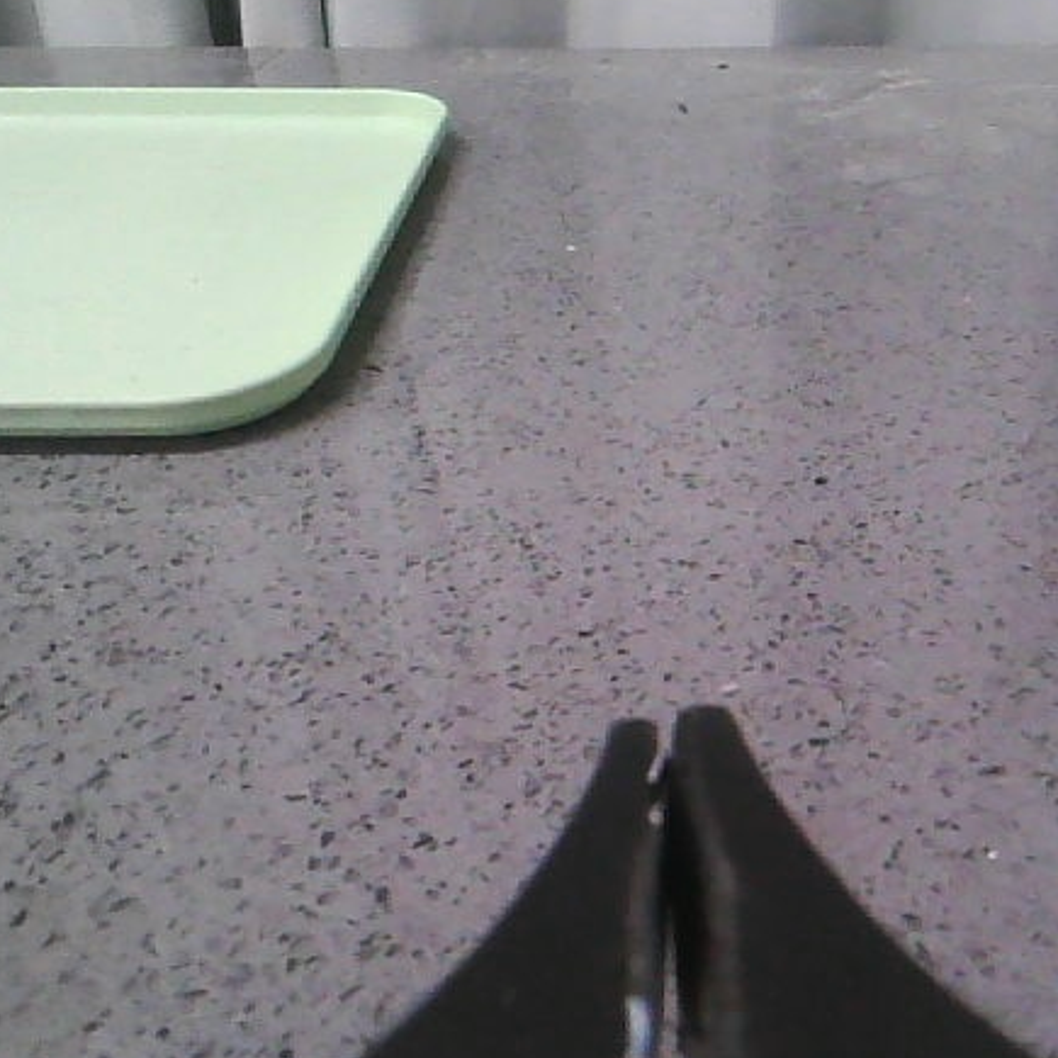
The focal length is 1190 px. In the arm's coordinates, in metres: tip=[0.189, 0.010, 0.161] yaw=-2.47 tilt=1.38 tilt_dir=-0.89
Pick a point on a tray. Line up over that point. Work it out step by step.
Tray: pixel (127, 261)
Going straight down, the gripper lands: below the picture
Error right in the picture ≈ -0.171 m
Error up in the picture ≈ 0.265 m
Picture right, in the arm's axes = (cos(yaw), sin(yaw)) = (cos(-2.47), sin(-2.47)) = (-0.783, -0.622)
Picture up, in the arm's axes = (-sin(yaw), cos(yaw)) = (0.622, -0.783)
Move = error right · picture right + error up · picture up = -0.171 · (-0.783, -0.622) + 0.265 · (0.622, -0.783) = (0.299, -0.101) m
New position = tip + move = (0.189, 0.010) + (0.299, -0.101) = (0.488, -0.091) m
Length of the move = √(0.299² + (-0.101)²) = 0.316 m
Lined up before the move (within 0.02 m)? 0.316 ≥ 0.02, so no
